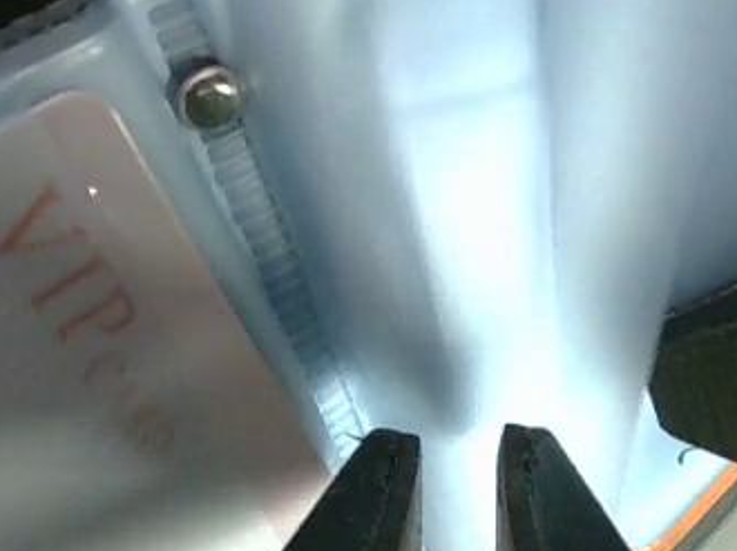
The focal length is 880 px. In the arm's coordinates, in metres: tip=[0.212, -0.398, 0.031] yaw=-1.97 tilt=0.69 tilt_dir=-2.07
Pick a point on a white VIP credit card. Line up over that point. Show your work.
White VIP credit card: at (30, 460)
Going straight down, the gripper lands at: (416, 433)
Offset right in the picture: about -0.038 m
Offset up in the picture: about 0.018 m, after correcting for the viewing angle (in raw pixels, the point is below the landing spot)
Picture right, in the arm's axes = (cos(yaw), sin(yaw)) = (cos(-1.97), sin(-1.97)) = (-0.389, -0.921)
Picture up, in the arm's axes = (-sin(yaw), cos(yaw)) = (0.921, -0.389)
Move = offset right * picture right + offset up * picture up = -0.038 * (-0.389, -0.921) + 0.018 * (0.921, -0.389) = (0.031, 0.028) m
Target = tip + move = (0.212, -0.398) + (0.031, 0.028) = (0.243, -0.370) m
Length of the move = sqrt(0.031^2 + 0.028^2) = 0.042 m
Lined up before the move (within 0.02 m)? 0.042 >= 0.02, so no
